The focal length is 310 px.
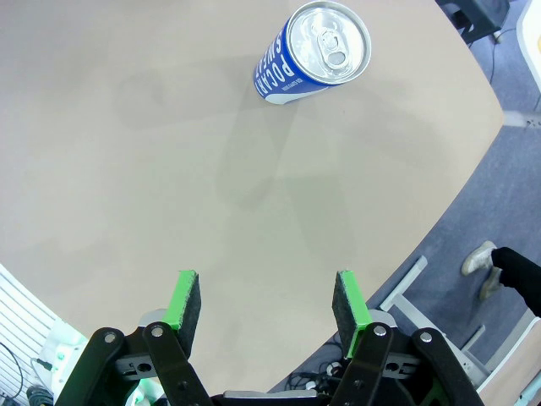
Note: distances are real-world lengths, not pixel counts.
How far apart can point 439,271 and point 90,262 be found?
164.2 cm

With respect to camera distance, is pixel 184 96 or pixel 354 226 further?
pixel 354 226

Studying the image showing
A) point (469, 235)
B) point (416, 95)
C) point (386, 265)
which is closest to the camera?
point (416, 95)

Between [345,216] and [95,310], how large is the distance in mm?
301

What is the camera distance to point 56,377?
39.3cm

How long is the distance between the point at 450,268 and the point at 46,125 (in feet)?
5.83

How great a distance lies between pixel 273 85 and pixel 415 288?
1.54m

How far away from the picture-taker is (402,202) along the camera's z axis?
13.22 inches

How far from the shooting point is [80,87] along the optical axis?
9.40 inches

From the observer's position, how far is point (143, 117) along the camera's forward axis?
0.853ft

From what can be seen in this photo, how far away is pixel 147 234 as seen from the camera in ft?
0.94

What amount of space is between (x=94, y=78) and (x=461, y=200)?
1623 mm

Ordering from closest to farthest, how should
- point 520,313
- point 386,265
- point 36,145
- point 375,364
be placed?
point 375,364, point 36,145, point 386,265, point 520,313

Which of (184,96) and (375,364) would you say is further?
(184,96)

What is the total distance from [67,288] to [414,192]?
1.368ft

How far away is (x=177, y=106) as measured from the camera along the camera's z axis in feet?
0.87

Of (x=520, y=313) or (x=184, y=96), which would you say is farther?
(x=520, y=313)

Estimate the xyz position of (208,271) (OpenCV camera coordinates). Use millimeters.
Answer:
(-67, 65, 309)

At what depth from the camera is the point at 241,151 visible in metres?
0.29

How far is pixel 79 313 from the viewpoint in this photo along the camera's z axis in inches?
11.44

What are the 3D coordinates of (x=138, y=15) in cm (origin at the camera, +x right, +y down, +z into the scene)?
(-13.0, -18.7, 23.3)

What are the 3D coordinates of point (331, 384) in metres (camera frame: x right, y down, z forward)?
(0.321, 0.945, 1.447)

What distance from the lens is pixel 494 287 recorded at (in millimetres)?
1514
